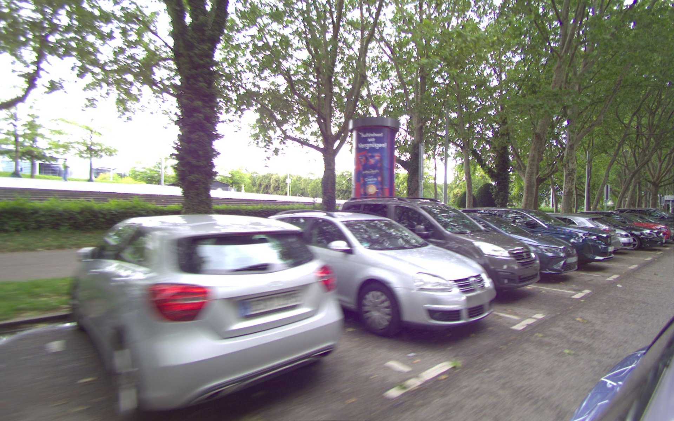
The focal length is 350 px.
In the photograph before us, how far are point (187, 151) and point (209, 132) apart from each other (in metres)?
1.09

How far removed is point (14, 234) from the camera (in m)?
10.7

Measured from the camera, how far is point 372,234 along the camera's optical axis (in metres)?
6.34

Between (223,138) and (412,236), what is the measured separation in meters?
10.4

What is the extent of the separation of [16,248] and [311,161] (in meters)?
10.6

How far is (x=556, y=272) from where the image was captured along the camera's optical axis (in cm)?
721

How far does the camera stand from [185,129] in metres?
12.8

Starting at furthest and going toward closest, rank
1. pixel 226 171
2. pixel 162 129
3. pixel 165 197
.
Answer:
1. pixel 226 171
2. pixel 165 197
3. pixel 162 129

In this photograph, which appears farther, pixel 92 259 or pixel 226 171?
pixel 226 171

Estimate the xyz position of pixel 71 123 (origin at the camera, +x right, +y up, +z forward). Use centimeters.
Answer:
(-2334, 712, 3114)

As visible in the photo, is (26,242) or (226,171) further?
(226,171)

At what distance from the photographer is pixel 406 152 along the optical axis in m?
25.1

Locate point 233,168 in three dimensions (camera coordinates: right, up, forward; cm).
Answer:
(-2094, 776, 7347)

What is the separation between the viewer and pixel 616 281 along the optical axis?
7331mm

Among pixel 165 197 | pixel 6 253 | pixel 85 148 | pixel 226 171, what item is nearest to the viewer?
pixel 6 253

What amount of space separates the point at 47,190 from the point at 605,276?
1009 inches

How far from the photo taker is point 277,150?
17.6 m

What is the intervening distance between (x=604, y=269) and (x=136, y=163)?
86.2 metres

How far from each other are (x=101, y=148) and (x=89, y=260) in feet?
128

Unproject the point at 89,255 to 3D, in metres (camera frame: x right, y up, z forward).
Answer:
(-2.69, -0.52, 3.86)

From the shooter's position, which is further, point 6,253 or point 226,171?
point 226,171

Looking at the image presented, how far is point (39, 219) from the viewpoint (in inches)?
454

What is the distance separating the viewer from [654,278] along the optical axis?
7.67 meters
